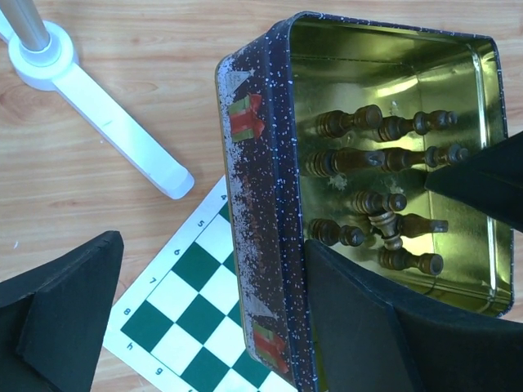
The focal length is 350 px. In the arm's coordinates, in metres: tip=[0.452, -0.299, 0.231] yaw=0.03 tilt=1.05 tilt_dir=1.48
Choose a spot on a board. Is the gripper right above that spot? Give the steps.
Board: pixel (175, 332)
Going straight down, the gripper lands at: (168, 250)
Gap right in the image ≈ 0.010 m
Gap up in the image ≈ -0.080 m
Image right, in the arm's axes = (cos(yaw), sin(yaw)) = (cos(0.03), sin(0.03)) = (1.000, 0.030)
Image up, in the arm's axes = (-sin(yaw), cos(yaw)) = (-0.030, 1.000)
Move = gap right × image right + gap up × image up = 0.010 × (1.000, 0.030) + (-0.080) × (-0.030, 1.000) = (0.012, -0.080) m
New position = tip + move = (0.452, -0.299) + (0.012, -0.080) = (0.464, -0.379) m
Distance to move = √(0.012² + (-0.080)²) = 0.081 m
Lined up (within 0.02 m)? 0.081 ≥ 0.02, so no
